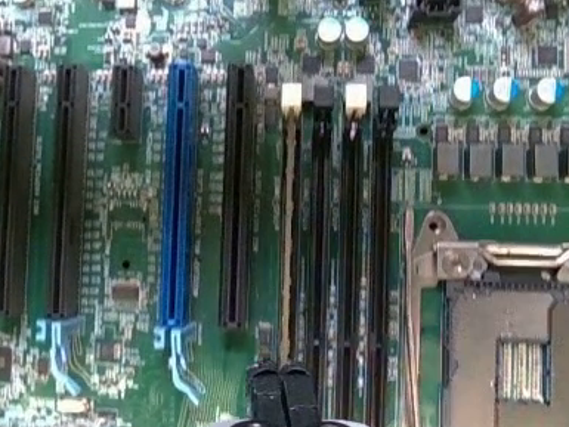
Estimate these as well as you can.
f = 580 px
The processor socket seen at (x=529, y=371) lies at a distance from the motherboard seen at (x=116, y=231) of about 148 mm.
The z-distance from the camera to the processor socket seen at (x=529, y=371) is 196 mm.
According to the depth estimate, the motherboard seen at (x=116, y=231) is 204 mm from the camera.
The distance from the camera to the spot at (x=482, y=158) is 197 mm.
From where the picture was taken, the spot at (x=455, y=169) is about 197 mm away.
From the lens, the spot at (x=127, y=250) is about 204 mm away.
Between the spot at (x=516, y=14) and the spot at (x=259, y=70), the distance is 88 mm.
